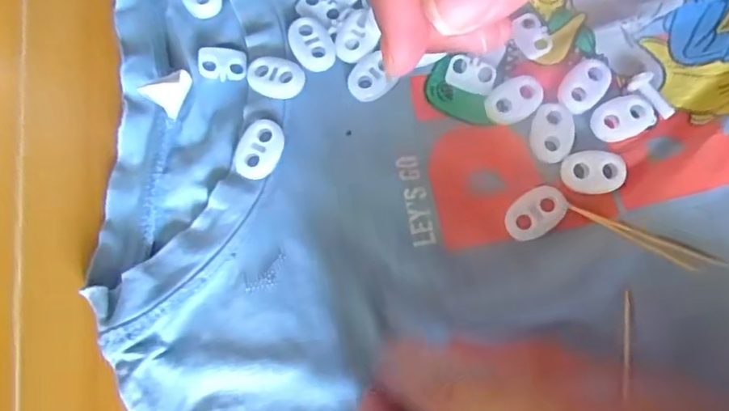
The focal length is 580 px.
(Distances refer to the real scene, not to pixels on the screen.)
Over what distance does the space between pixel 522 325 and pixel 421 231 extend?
1.85 inches

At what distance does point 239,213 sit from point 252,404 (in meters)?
0.067

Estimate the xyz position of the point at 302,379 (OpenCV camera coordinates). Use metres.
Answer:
(-0.021, 0.060, 0.198)

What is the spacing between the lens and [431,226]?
0.682 ft

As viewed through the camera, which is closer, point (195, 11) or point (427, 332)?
point (427, 332)

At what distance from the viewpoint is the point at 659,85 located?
0.710 feet

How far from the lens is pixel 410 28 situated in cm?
14.1

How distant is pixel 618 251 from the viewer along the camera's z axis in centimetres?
20.4

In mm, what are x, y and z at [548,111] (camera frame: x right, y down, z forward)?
(67, -34, 212)

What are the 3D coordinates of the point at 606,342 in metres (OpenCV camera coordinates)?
(0.081, 0.046, 0.193)

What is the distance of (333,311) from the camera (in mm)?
203

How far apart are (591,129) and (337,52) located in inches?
3.88

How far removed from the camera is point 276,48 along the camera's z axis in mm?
224

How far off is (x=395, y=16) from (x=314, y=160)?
3.33 inches

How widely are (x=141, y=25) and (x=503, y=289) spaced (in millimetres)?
173

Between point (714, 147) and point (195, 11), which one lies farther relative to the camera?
point (195, 11)

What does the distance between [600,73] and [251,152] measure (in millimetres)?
132

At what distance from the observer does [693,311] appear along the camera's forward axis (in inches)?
7.78

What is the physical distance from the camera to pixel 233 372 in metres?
0.199

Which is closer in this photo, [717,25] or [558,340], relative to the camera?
[558,340]

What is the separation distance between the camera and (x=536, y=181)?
210 millimetres
